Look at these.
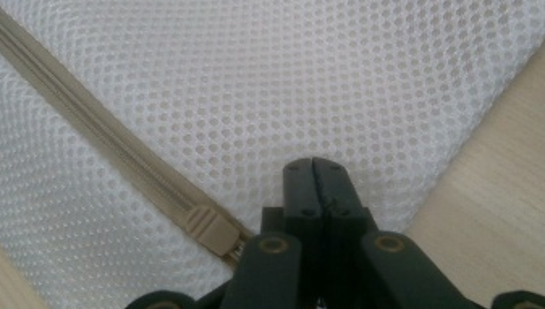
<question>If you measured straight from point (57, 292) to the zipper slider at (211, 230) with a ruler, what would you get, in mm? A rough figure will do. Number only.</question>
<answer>79</answer>
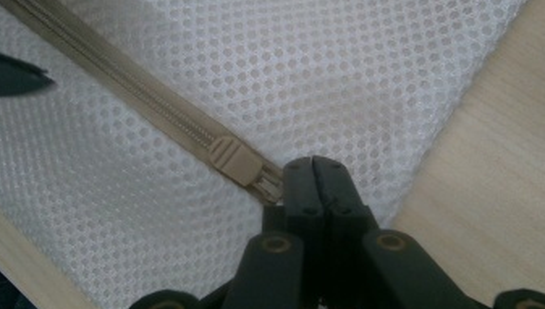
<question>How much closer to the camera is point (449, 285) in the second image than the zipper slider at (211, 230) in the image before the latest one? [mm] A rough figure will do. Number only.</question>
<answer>50</answer>
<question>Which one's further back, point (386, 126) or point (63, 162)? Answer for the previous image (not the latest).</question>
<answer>point (63, 162)</answer>
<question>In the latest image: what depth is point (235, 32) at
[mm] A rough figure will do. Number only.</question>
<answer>117</answer>
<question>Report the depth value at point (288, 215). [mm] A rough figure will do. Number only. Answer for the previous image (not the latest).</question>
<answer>76</answer>
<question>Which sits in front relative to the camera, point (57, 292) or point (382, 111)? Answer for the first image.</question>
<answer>point (382, 111)</answer>
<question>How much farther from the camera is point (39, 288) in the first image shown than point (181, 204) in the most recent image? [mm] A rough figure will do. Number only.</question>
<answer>20</answer>
